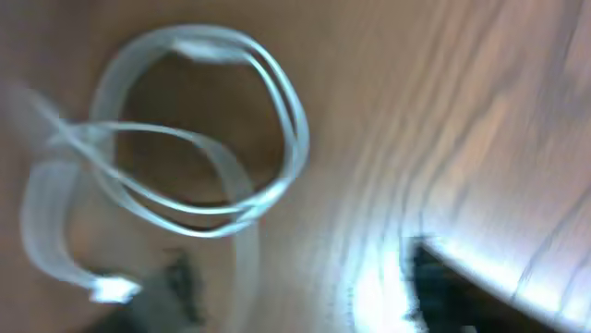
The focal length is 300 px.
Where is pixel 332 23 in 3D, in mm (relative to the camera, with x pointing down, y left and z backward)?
(-74, -21, -156)

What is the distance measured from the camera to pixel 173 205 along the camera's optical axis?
160 millimetres

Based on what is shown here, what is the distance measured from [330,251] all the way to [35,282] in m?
0.16

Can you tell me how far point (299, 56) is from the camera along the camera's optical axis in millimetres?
156

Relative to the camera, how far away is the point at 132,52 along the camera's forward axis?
15.4cm

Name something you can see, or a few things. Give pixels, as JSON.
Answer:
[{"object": "white cable", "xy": [204, 130]}]

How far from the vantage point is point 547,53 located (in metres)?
0.16

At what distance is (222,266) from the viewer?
0.538 feet

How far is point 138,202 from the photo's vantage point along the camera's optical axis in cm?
15.9

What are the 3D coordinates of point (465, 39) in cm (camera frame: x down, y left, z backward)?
(-6.7, -9.2, -15.8)

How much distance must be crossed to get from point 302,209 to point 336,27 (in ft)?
0.32

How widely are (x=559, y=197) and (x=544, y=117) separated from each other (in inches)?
1.79

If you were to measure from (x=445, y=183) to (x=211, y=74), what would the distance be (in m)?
0.14

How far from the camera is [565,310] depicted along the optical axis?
0.552 ft

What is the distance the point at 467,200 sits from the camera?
164mm
